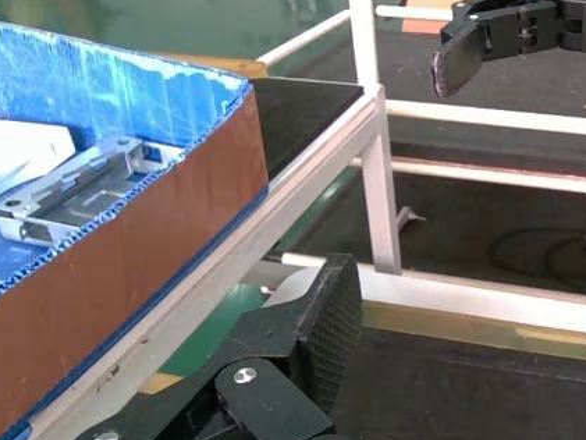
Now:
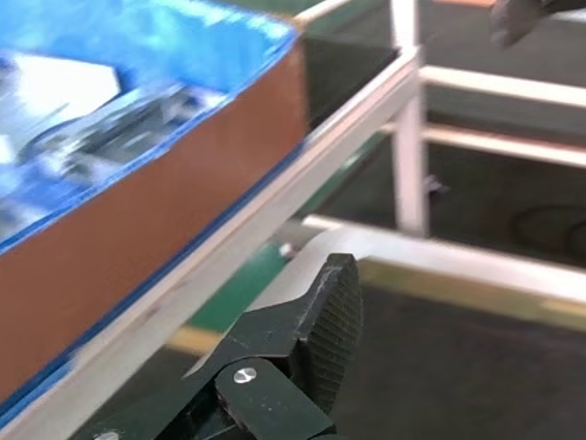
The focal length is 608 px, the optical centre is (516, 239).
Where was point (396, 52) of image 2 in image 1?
[358, 91]
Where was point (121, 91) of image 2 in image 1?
[77, 150]
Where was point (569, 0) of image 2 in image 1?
[505, 49]
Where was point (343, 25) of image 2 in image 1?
[314, 61]
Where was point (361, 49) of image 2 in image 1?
[325, 89]
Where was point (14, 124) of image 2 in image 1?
out of view
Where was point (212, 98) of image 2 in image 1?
[169, 152]
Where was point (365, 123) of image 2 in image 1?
[330, 162]
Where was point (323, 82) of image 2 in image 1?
[287, 125]
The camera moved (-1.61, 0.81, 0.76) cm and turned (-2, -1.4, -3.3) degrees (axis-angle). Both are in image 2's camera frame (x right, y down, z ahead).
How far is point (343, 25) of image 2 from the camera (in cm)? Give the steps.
In image 1: (314, 61)
Lens distortion: small
Without the rotation = (314, 61) rotated by (2, 1.4, 3.3) degrees = (339, 28)
Parallax in x = 339 - 343 = -4 px, too small to triangulate
Depth ≈ 140.1 cm
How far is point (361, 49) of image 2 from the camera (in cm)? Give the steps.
In image 1: (325, 89)
Lens distortion: small
Without the rotation = (325, 89) rotated by (2, 1.4, 3.3) degrees = (349, 57)
Parallax in x = 349 - 361 = -12 px
Pixels from centre = 349 - 516 = -167 px
Depth = (focal length × move right - pixels from centre × move ahead) / parallax = (608 × (-1.61) - (-167) × 0.76) / (-12) = (-978.88 - (-126.92)) / (-12) = -851.96 / (-12) = 71.0 cm
